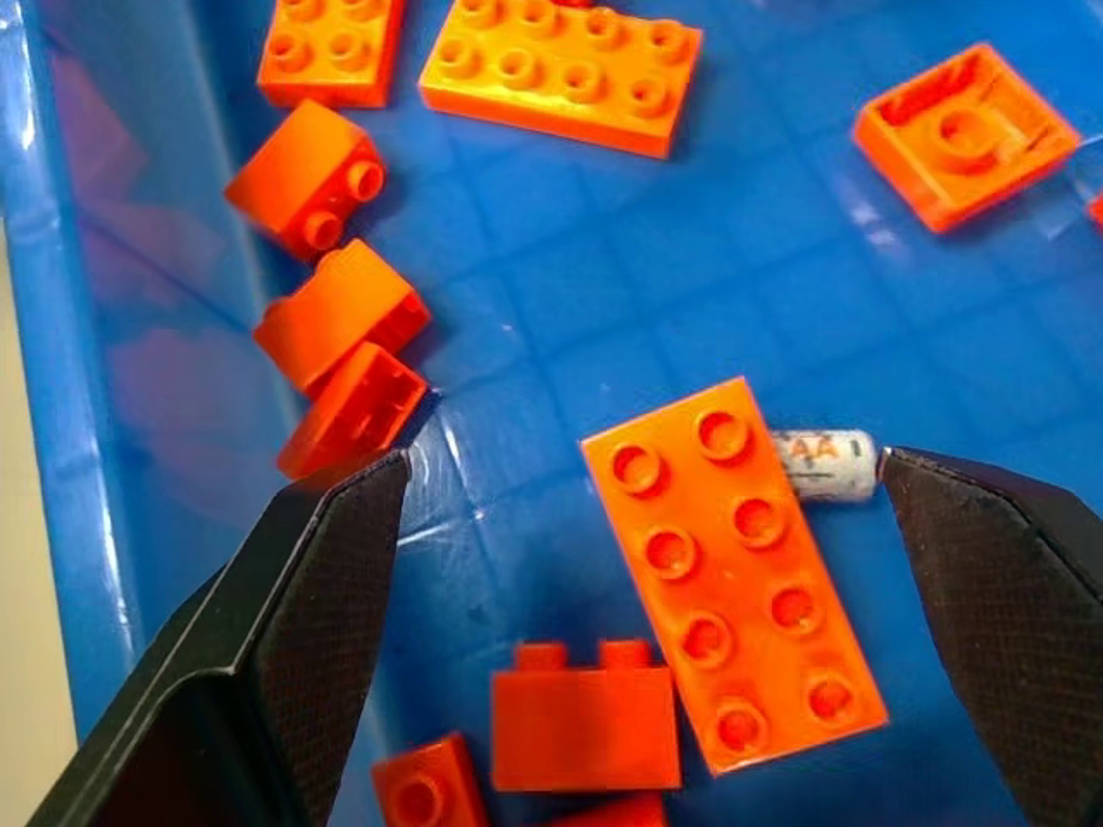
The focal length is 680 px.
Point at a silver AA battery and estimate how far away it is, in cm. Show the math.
Pixel: (829, 464)
Edge pixels: (825, 431), (825, 500)
Size in the image = 500 - 431 = 69 px
Physical size ≈ 1.3 cm
Depth = focal length · physical size / size in the image = 680 · 1.3 / 69 = 12.8 cm
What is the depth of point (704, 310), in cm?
14.7
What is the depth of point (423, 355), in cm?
14.9
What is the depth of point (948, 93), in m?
0.146
